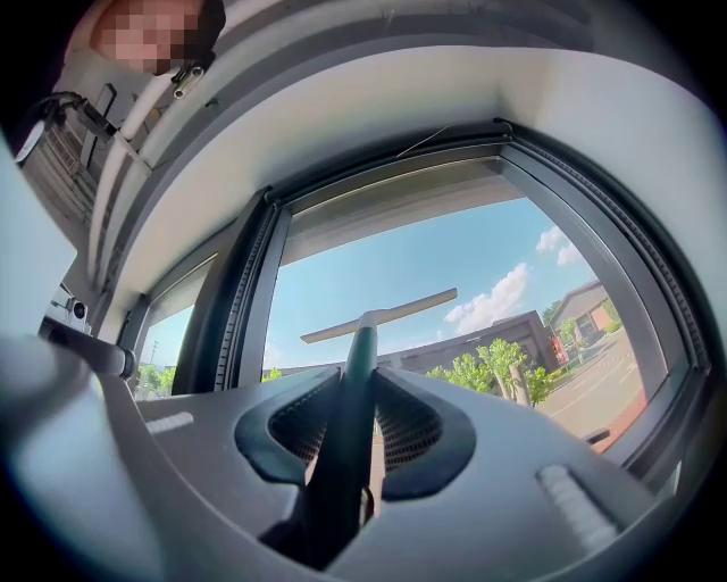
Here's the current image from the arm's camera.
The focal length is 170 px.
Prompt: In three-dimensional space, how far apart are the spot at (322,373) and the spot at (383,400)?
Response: 1.5 inches.

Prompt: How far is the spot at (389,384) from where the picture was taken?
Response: 3.4 inches.

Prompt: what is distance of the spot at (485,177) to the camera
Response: 18.4 inches.

